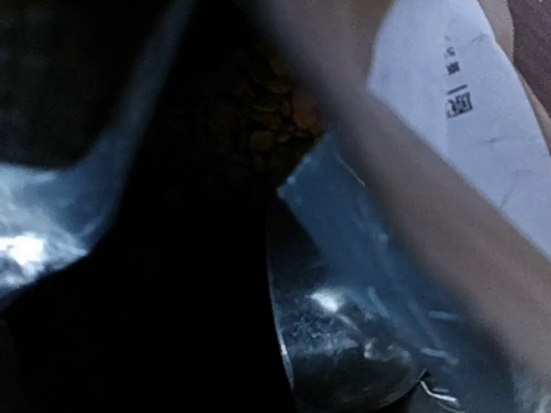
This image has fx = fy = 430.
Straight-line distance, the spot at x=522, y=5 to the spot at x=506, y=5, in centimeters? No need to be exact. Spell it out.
two centimetres
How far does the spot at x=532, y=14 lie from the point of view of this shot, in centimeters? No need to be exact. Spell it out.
thirty centimetres
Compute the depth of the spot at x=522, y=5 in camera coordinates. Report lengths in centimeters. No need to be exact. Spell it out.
thirty centimetres
